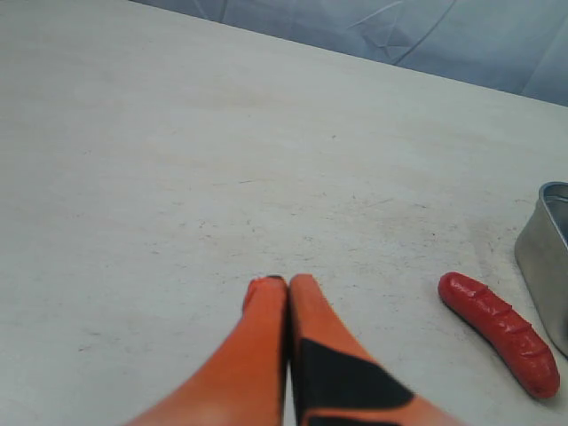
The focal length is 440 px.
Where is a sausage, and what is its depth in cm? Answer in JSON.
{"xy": [524, 351], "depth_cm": 27.8}
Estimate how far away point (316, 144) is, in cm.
45.1
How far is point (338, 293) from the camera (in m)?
0.312
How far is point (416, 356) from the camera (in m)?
0.288
